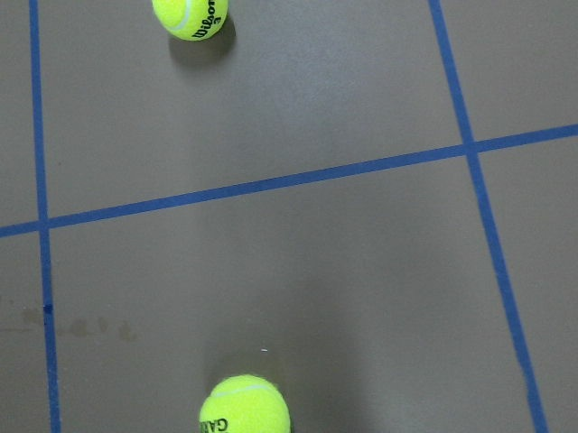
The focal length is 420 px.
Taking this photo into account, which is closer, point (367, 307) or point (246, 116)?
point (367, 307)

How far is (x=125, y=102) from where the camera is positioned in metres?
0.41

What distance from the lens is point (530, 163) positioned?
1.177 feet

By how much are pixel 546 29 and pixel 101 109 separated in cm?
42.4

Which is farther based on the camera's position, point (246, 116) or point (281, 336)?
point (246, 116)

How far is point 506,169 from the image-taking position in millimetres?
361

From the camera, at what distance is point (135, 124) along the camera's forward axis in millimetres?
406

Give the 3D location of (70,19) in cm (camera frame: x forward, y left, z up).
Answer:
(43.1, 22.7, 20.3)

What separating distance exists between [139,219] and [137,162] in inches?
2.18

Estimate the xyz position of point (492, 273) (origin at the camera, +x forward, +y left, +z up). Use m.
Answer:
(0.350, -0.171, -0.050)

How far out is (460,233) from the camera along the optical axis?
0.36 meters

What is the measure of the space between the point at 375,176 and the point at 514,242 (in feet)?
0.42

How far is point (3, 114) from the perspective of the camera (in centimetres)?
42.4

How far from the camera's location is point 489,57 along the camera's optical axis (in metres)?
0.38

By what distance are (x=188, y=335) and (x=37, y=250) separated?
0.17 metres

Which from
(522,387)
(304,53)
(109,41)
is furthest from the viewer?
(109,41)

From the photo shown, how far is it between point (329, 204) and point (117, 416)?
266 mm

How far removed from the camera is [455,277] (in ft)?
1.16

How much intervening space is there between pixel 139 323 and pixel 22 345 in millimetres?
116

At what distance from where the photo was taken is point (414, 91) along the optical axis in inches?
14.93

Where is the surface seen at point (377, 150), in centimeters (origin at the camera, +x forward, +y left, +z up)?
(37.6, -8.0, 5.8)

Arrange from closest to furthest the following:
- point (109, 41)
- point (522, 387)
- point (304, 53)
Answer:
point (522, 387)
point (304, 53)
point (109, 41)

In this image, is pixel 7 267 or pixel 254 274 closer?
pixel 254 274
